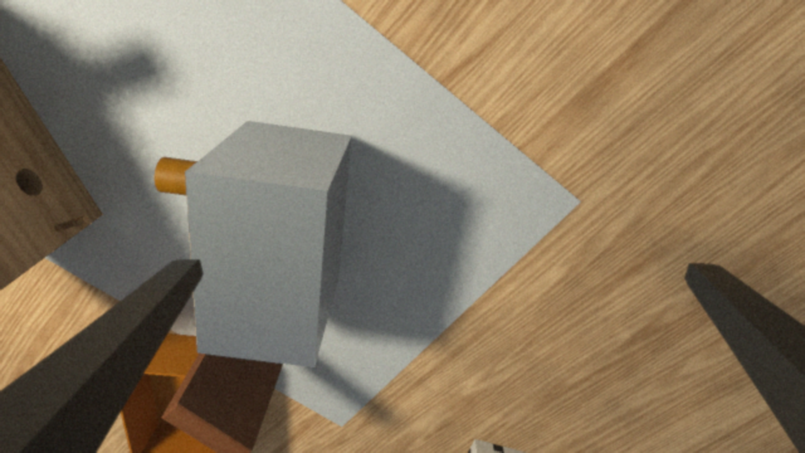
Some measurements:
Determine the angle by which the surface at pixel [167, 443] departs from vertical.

About 0 deg.

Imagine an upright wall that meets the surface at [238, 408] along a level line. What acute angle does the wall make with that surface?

About 0 deg.

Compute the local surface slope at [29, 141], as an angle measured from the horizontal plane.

About 90 deg.

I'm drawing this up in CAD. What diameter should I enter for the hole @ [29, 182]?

About 1.5 cm.

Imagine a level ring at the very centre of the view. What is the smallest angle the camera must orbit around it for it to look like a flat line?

About 63 deg.

